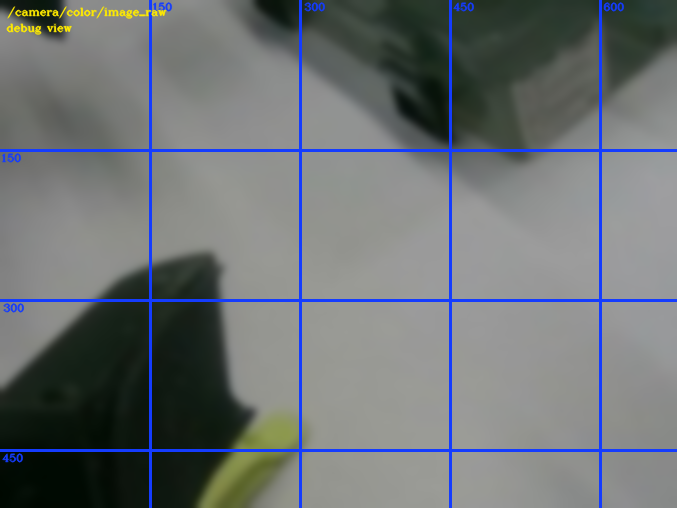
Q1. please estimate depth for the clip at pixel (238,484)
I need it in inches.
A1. 7.8

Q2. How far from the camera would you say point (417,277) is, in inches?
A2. 9.0

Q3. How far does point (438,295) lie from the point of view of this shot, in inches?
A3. 8.7

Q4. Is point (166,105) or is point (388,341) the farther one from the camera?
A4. point (166,105)

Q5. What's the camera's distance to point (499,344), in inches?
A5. 7.9

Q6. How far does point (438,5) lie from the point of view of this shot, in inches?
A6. 9.1

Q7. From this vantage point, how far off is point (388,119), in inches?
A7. 11.1

